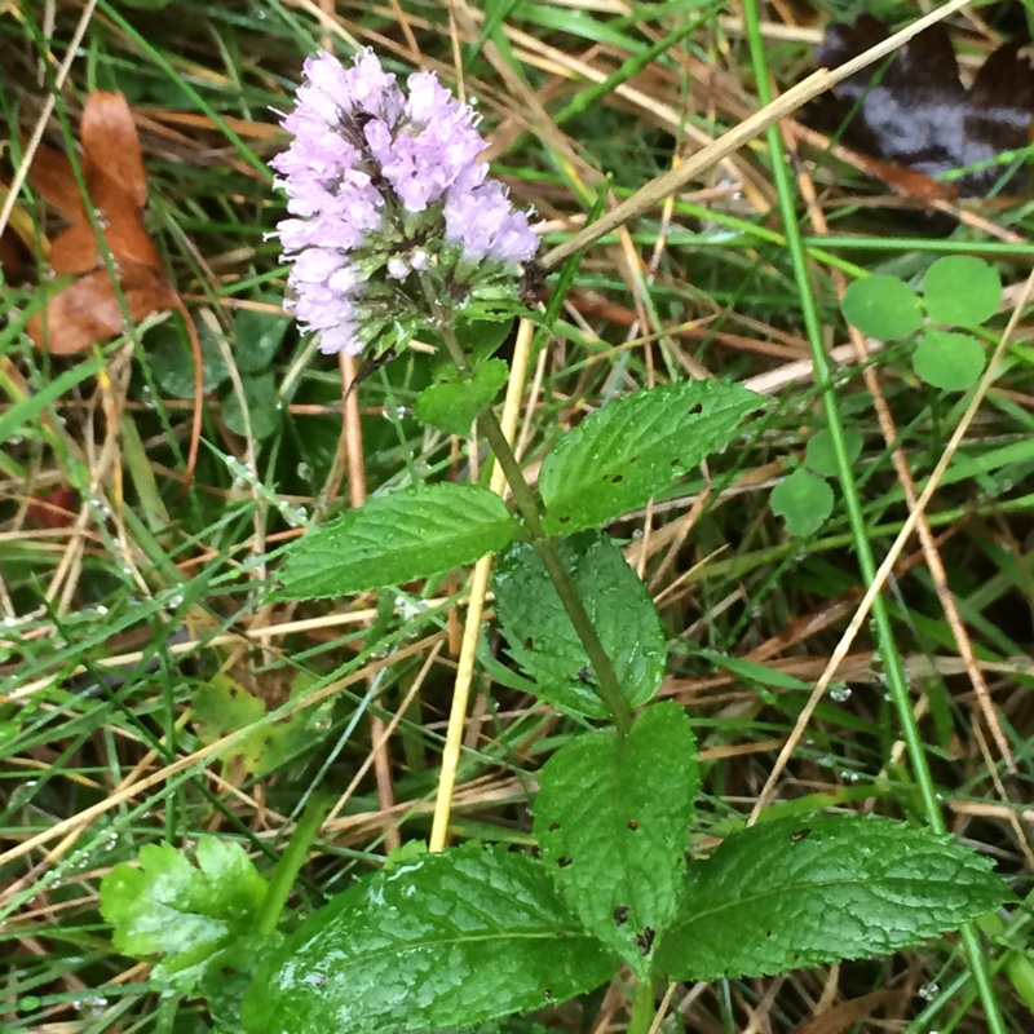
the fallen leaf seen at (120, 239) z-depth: 265 mm
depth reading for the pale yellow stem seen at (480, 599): 232 mm
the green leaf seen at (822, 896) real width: 18 mm
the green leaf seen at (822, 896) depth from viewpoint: 188 mm
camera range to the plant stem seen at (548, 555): 187 mm
